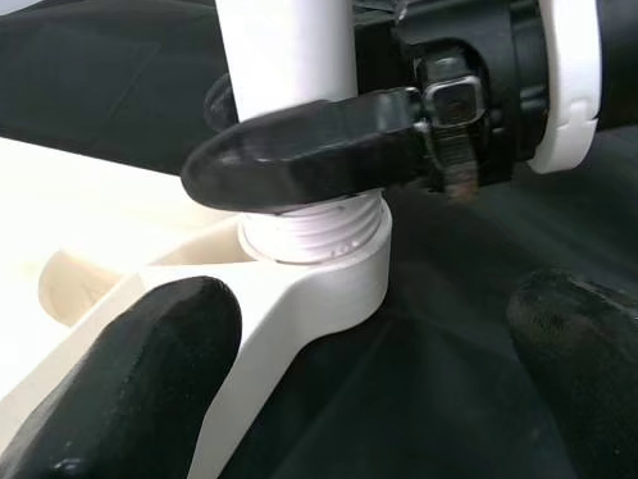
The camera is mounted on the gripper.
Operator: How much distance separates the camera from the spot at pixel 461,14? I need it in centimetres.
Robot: 11.9 centimetres
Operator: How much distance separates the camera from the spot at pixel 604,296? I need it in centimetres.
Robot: 7.8 centimetres
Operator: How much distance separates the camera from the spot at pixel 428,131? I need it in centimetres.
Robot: 12.9 centimetres
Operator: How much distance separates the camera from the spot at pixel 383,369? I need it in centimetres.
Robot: 20.7 centimetres
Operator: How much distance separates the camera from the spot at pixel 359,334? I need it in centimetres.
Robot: 22.1 centimetres
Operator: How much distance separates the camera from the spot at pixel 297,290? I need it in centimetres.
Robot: 18.8 centimetres
